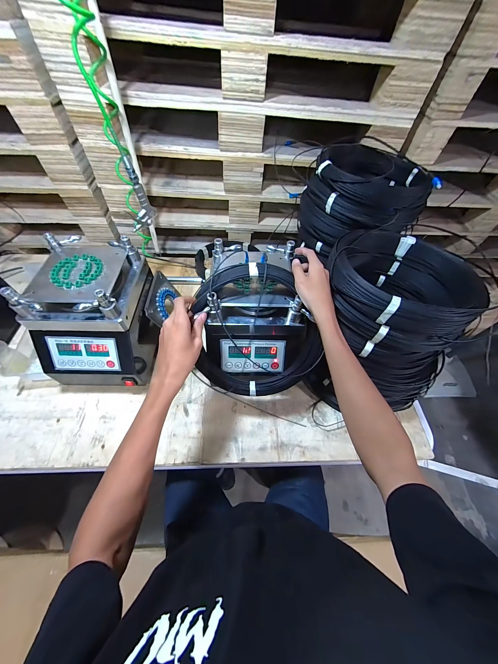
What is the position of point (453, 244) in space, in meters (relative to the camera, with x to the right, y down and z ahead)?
(0.918, -0.393, 1.047)

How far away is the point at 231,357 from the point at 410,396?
472 millimetres

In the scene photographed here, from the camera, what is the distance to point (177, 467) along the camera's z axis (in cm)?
55.7

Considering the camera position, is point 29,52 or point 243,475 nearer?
point 29,52

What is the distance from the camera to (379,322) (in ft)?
1.428

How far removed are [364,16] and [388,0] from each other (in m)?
0.076

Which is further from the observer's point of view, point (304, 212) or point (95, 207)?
point (95, 207)

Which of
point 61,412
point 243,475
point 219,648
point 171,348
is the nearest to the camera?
point 219,648

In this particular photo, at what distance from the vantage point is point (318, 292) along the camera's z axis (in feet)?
1.401

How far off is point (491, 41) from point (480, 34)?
0.031m

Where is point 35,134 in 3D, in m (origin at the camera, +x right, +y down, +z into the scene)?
(-0.658, -0.609, 0.719)

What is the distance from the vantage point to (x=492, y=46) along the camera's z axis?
1.843 feet

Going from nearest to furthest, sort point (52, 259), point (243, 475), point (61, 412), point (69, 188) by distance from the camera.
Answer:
point (52, 259)
point (61, 412)
point (69, 188)
point (243, 475)

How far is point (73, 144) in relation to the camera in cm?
75.1

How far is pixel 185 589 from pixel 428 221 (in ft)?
4.479

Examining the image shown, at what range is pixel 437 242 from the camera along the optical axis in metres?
1.108

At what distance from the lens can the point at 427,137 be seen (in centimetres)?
71.3

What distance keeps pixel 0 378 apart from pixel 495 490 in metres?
2.206

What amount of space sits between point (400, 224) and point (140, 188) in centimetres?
69.9

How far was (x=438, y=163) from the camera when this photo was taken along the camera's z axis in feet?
2.605

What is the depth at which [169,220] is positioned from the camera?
0.948 meters

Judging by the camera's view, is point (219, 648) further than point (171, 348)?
No

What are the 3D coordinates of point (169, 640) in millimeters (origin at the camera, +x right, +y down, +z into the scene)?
(-64, 247, 187)
